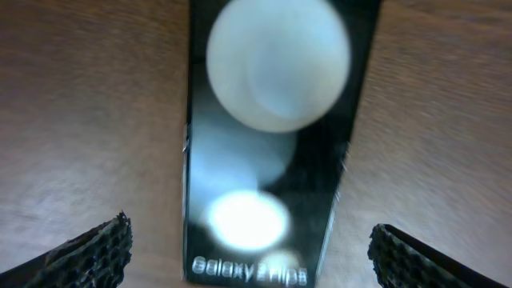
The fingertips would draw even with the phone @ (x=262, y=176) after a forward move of 3 centimetres.
